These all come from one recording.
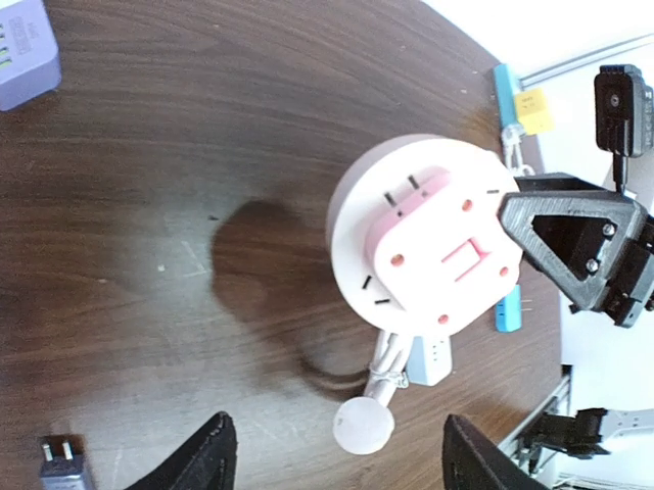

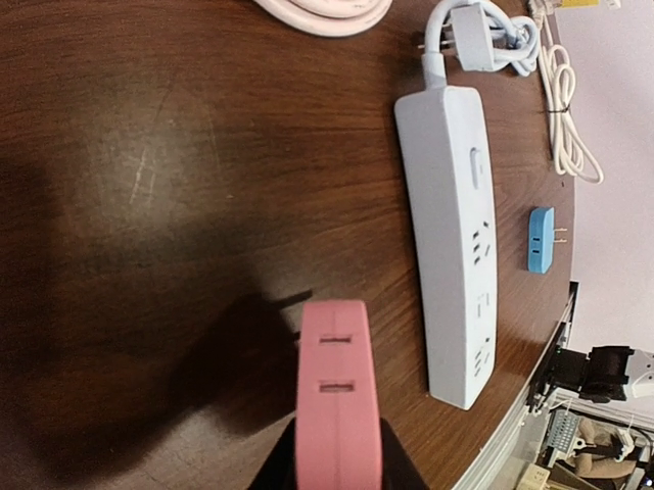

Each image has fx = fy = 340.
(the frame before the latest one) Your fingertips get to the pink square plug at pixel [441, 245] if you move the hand 0.041 meters right, 0.035 meters up and 0.061 meters forward.
